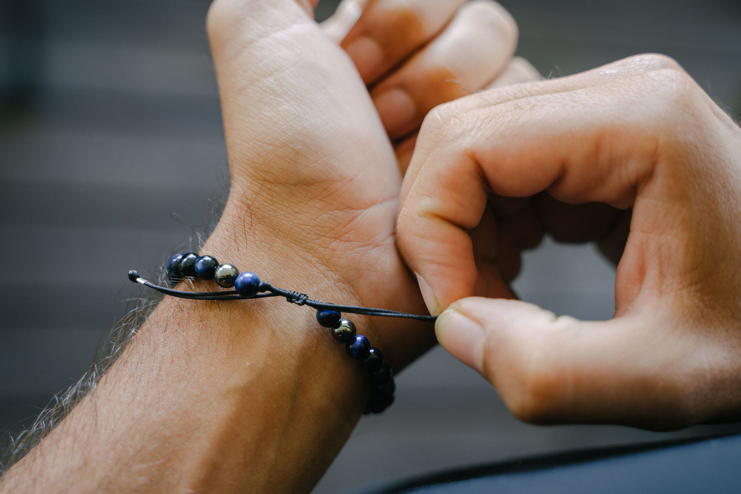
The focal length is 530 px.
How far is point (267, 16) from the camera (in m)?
0.170
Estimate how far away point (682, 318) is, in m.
0.113
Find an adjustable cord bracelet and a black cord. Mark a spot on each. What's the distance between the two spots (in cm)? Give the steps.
Adjustable cord bracelet: at (300, 299), depth: about 13.6 cm
Black cord: at (278, 291), depth: about 13.7 cm
Difference across the image: about 0.6 cm
Depth difference = 13.7 - 13.6 = 0.1 cm
Straight-line distance = sqrt(difference across the image^2 + depth difference^2) = sqrt(0.6^2 + 0.1^2) = 0.6 cm
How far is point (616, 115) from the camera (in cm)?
11.8
